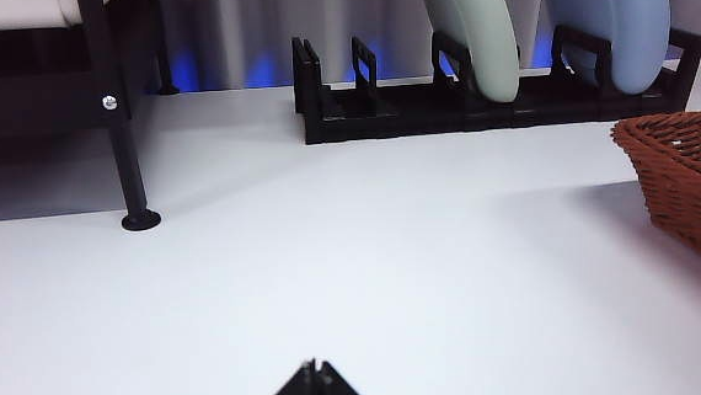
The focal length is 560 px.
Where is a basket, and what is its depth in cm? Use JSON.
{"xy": [661, 144], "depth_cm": 35.5}
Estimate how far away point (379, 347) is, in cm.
29.4
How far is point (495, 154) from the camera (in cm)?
51.2
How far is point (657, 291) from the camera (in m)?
0.328
